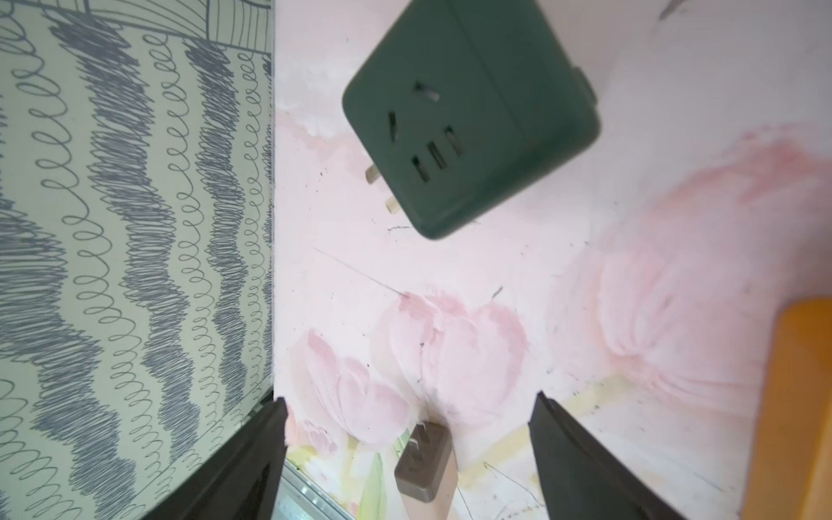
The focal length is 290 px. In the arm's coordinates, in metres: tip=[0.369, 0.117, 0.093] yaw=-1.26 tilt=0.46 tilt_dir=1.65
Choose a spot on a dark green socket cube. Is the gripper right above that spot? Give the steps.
Dark green socket cube: pixel (469, 100)
Where the gripper would land: (473, 301)
Error right in the image ≈ 0.009 m
Error up in the image ≈ 0.089 m
Image right, in the arm's axes = (cos(yaw), sin(yaw)) = (cos(-1.26), sin(-1.26)) = (0.306, -0.952)
Image up, in the arm's axes = (-sin(yaw), cos(yaw)) = (0.952, 0.306)
Move = error right × image right + error up × image up = 0.009 × (0.306, -0.952) + 0.089 × (0.952, 0.306) = (0.087, 0.019) m
New position = tip + move = (0.369, 0.117) + (0.087, 0.019) = (0.456, 0.136) m
Length of the move = √(0.087² + 0.019²) = 0.089 m
Lined up (within 0.02 m)? 0.089 ≥ 0.02, so no
